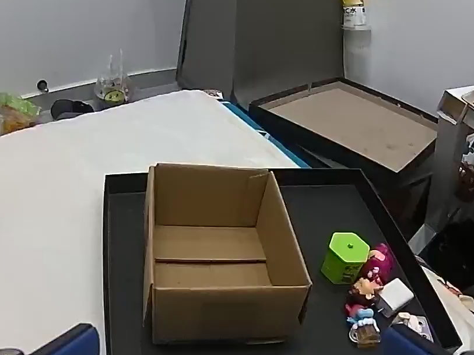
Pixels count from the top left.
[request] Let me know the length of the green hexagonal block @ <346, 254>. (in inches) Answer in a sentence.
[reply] Measured end to end, the green hexagonal block @ <346, 254> is approximately 2.7 inches.
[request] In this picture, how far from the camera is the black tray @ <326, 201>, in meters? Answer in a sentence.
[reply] In this image, the depth of the black tray @ <326, 201> is roughly 0.683 meters.
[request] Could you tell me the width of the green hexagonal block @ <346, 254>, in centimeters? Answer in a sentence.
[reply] The green hexagonal block @ <346, 254> has a width of 5.0 centimeters.
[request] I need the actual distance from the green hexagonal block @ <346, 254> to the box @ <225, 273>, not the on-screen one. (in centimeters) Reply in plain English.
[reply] Straight-line distance, the green hexagonal block @ <346, 254> to the box @ <225, 273>: 15.2 centimeters.
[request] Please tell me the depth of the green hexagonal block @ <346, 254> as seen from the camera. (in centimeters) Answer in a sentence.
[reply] The distance from the camera to the green hexagonal block @ <346, 254> is 53.3 centimeters.
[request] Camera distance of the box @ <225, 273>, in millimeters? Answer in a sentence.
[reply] Along the camera's viewing axis, the box @ <225, 273> is 529 millimeters out.
